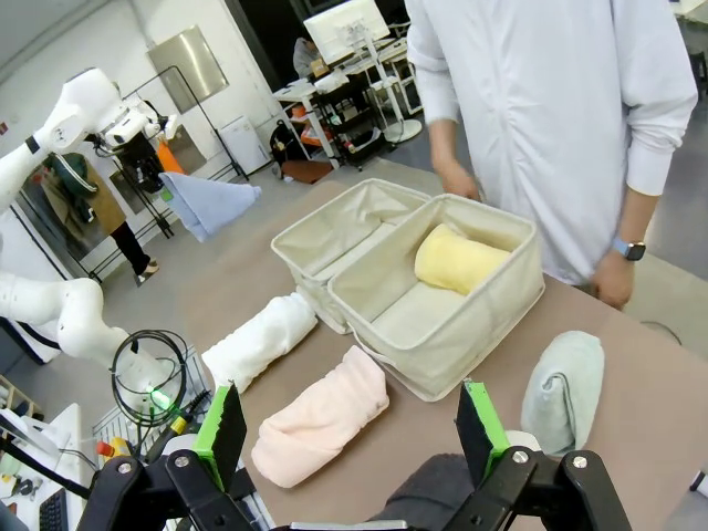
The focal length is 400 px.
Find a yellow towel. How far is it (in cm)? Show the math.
Location: (454, 262)
Edges: (448, 288), (468, 240)
Span in the image = sqrt((468 - 448)^2 + (288 - 240)^2) = 52 px
Real span: about 8.8 cm
Depth = focal length * real span / span in the image = 400 * 8.8 / 52 = 67.7 cm
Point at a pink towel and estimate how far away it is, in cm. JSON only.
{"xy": [305, 434], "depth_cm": 53.2}
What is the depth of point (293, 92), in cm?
328.9
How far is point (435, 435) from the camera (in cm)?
52.5
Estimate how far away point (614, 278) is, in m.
0.595
